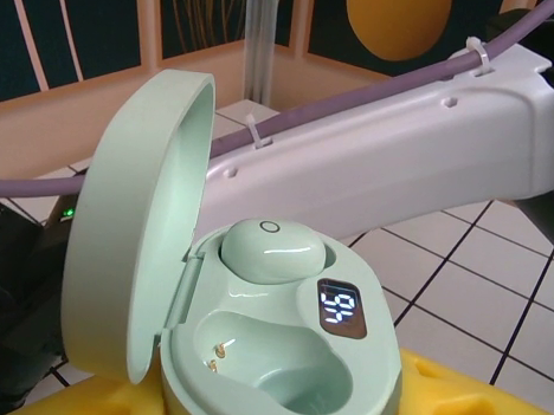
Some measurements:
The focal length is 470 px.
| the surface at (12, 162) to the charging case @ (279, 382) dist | 0.654 m |
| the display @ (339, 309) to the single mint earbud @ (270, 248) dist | 0.017 m |
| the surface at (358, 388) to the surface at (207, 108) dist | 0.058 m |
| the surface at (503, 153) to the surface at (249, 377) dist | 0.156 m |
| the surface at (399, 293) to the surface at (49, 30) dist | 0.540 m |
